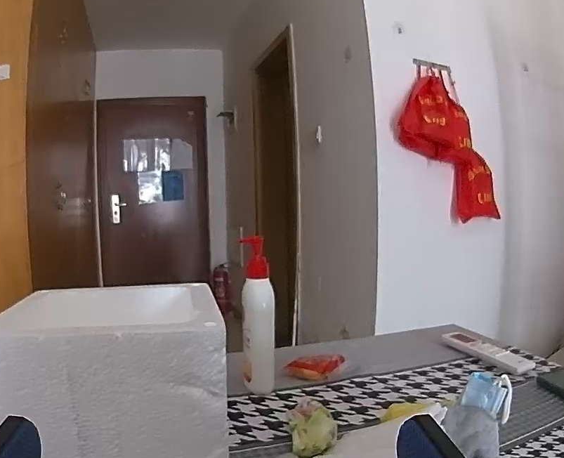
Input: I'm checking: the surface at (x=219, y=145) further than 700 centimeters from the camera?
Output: nope
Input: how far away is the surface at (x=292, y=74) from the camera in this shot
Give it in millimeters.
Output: 2362 millimeters
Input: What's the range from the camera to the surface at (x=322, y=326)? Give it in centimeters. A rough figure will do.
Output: 212 centimeters
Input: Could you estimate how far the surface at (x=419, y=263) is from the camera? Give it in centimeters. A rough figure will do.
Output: 169 centimeters
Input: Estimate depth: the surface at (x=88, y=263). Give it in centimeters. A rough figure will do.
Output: 292 centimeters
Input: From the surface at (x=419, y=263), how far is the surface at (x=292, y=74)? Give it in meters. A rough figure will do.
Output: 1.30 meters
